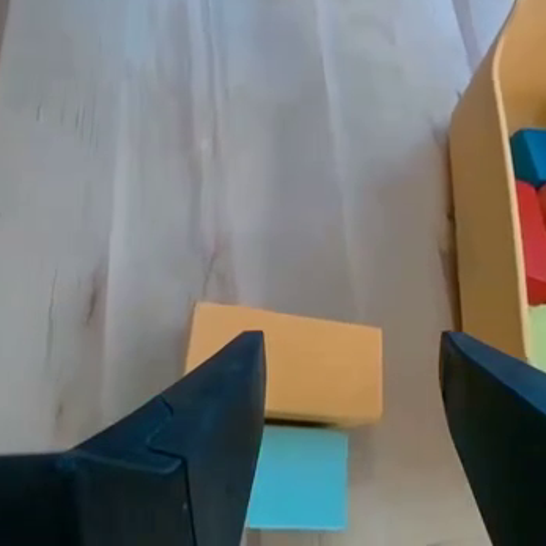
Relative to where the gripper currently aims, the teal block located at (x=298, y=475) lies 1.4 cm to the left and 5.7 cm down.
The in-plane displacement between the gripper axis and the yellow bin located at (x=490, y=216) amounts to 5.7 cm to the right and 0.5 cm up.
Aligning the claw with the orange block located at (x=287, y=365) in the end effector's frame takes 1.7 cm to the left and 2.5 cm down.
